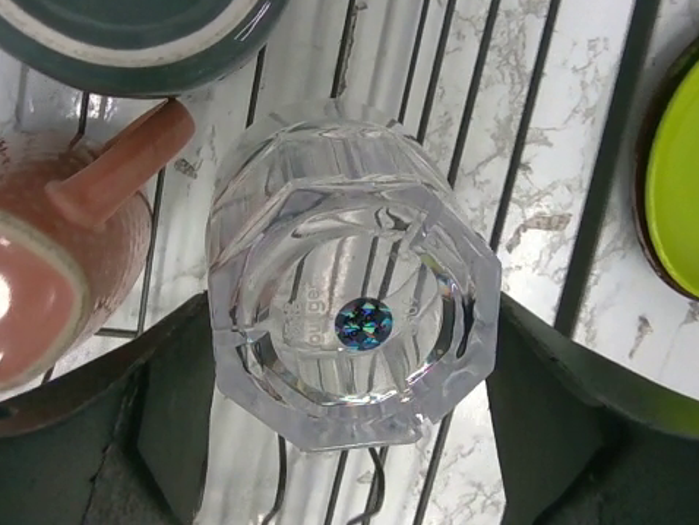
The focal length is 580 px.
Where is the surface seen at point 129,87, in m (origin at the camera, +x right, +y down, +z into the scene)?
(-0.051, -0.041, 0.132)

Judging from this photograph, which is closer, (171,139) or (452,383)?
(452,383)

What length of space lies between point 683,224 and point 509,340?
0.24m

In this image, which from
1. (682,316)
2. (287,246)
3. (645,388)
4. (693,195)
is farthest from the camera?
(682,316)

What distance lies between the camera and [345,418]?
0.13m

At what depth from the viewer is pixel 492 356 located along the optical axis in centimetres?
12.7

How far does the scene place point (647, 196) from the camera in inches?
10.96

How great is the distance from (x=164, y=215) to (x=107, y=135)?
4.0cm

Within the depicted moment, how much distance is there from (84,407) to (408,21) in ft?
0.72

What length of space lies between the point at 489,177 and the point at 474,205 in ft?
0.05

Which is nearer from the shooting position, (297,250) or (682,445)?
(682,445)

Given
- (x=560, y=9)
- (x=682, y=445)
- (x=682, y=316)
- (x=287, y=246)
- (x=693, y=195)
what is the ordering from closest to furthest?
1. (x=682, y=445)
2. (x=287, y=246)
3. (x=560, y=9)
4. (x=693, y=195)
5. (x=682, y=316)

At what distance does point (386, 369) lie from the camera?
0.417 ft

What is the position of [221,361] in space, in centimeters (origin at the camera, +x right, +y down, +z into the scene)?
(-2.7, 2.1, 12.1)

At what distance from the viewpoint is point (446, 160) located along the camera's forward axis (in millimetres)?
272

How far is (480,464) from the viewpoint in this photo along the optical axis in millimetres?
332

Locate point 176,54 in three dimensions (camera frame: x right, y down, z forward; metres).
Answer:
(-0.040, -0.047, 0.129)

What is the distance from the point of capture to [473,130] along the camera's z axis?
271 millimetres

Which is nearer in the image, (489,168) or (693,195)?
(489,168)

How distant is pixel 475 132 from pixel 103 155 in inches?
6.91

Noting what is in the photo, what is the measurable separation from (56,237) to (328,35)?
151 millimetres

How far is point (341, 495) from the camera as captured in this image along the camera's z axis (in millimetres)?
314

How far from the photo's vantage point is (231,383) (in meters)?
0.12
